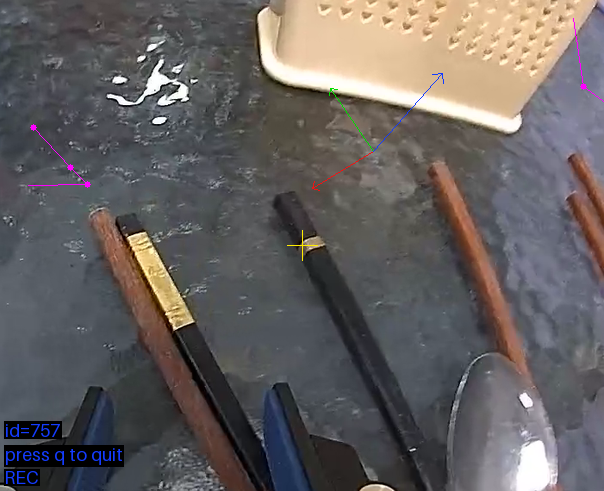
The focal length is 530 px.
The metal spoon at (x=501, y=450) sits 0.130m from the camera.
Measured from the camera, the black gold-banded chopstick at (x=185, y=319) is 0.141m away.
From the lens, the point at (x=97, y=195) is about 0.162m away.
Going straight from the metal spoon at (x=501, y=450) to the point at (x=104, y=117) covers 0.173m.
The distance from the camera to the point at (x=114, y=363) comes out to 0.133m.
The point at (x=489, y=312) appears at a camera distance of 0.177m.
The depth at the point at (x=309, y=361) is 0.151m.
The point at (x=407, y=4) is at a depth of 0.193m.
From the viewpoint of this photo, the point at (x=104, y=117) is 0.183m away.
